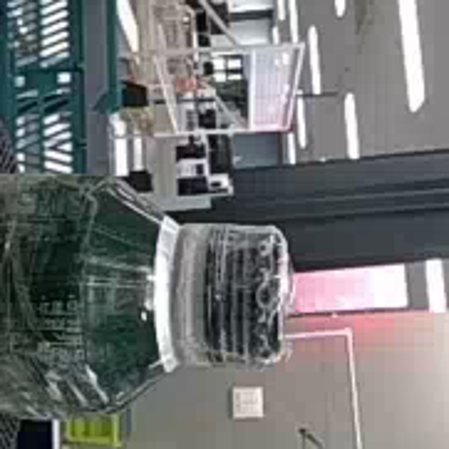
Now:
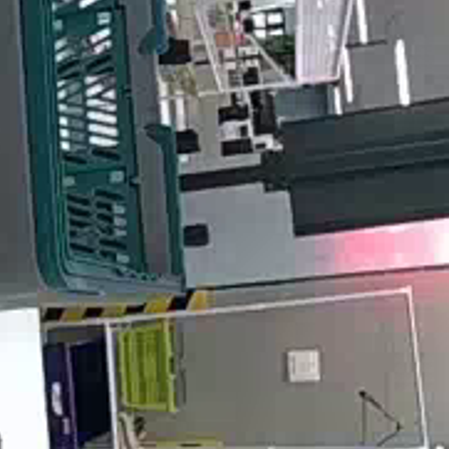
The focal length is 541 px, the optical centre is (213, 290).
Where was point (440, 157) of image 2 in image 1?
[376, 209]
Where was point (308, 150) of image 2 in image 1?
[258, 196]
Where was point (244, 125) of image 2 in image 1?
[200, 163]
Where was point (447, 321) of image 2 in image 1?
[384, 362]
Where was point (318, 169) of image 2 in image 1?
[264, 215]
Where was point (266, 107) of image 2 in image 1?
[222, 147]
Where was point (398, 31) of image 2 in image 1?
[348, 85]
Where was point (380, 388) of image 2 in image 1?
[321, 426]
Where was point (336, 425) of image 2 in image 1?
out of view
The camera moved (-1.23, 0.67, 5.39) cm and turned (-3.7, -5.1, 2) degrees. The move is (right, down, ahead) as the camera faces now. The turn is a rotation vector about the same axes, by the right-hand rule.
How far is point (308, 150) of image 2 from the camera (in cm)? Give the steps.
Match in image 1: (258, 196)
Lens distortion: small
Corrected for the turn = (258, 196) rotated by (3.7, 5.1, -2) degrees = (304, 156)
Parallax in y = 156 - 150 = 6 px, too small to triangulate
Estimated depth ≈ 148.7 cm
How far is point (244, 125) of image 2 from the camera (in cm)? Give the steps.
Match in image 1: (200, 163)
Lens distortion: small
Corrected for the turn = (200, 163) rotated by (3.7, 5.1, -2) degrees = (243, 125)
Parallax in x = 243 - 244 = -1 px, too small to triangulate
Estimated depth ≈ 882.5 cm
